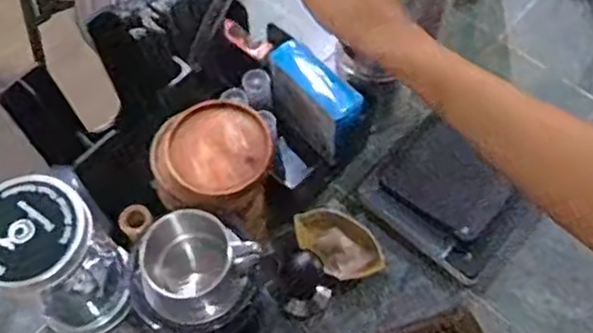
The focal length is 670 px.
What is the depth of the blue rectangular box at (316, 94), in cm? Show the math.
Endpoints: (269, 54), (360, 135)
True size: about 13.6 cm
Size in the image = sqrt((360 - 269)^2 + (135 - 54)^2) = 122 px
Depth = focal length * true size / size in the image = 670 * 13.6 / 122 = 74.7 cm
